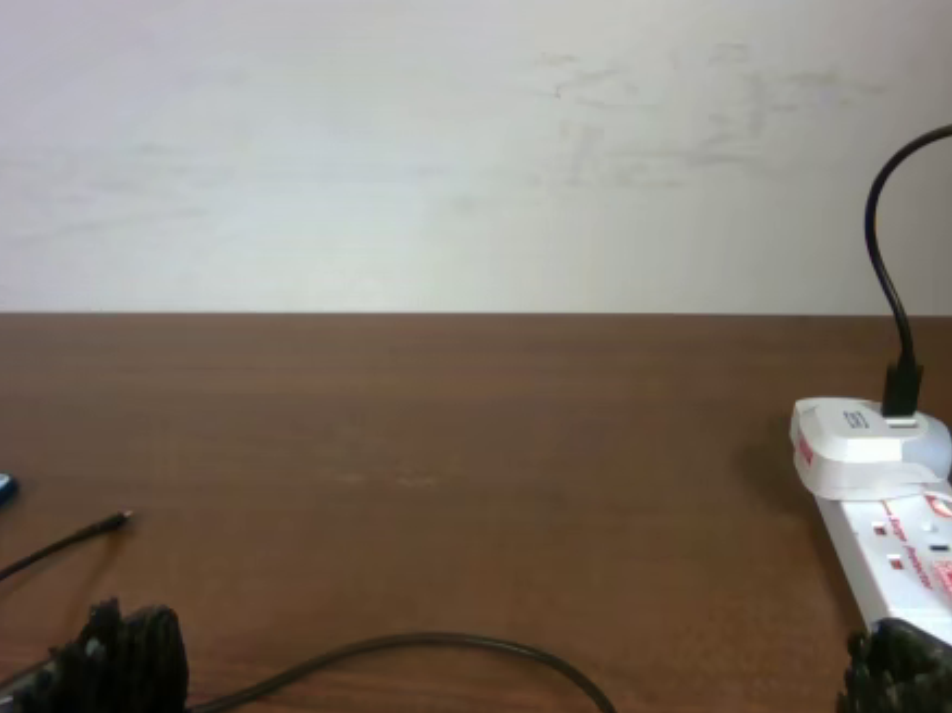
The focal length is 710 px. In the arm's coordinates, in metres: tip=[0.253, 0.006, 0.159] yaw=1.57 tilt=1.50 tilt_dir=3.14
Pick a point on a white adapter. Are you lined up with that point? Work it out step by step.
White adapter: pixel (929, 572)
Spot straight below the gripper: below the picture
Gap right in the picture ~ 0.170 m
Gap up in the picture ~ 0.164 m
Picture right, in the arm's axes = (cos(yaw), sin(yaw)) = (cos(1.57), sin(1.57)) = (0.001, 1.000)
Picture up, in the arm's axes = (-sin(yaw), cos(yaw)) = (-1.000, 0.001)
Move = gap right * picture right + gap up * picture up = 0.170 * (0.001, 1.000) + 0.164 * (-1.000, 0.001) = (-0.164, 0.170) m
Goal = tip + move = (0.253, 0.006) + (-0.164, 0.170) = (0.089, 0.176) m
Distance to move = sqrt((-0.164)**2 + 0.170**2) = 0.236 m
Lined up (within 0.02 m)? 0.236 >= 0.02, so no
